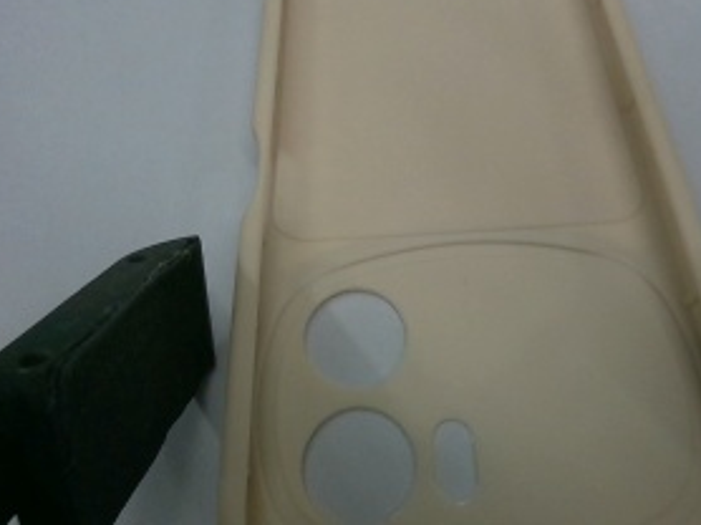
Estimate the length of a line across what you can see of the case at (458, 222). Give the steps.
True span ≈ 7.7 cm
Opposite edges: (243, 222), (697, 222)
Apparent span = 697 − 243 = 454 px
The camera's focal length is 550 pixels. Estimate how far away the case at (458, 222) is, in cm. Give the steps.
Distance from the camera = focal length × true span ÷ apparent span = 550 × 7.7 ÷ 454 = 9.3 cm
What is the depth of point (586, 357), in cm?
8.6
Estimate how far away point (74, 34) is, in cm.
13.5
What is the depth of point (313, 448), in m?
0.082
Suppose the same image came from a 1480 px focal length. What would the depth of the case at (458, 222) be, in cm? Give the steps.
Distance from the camera = focal length × true span ÷ apparent span = 1480 × 7.7 ÷ 454 = 25.1 cm
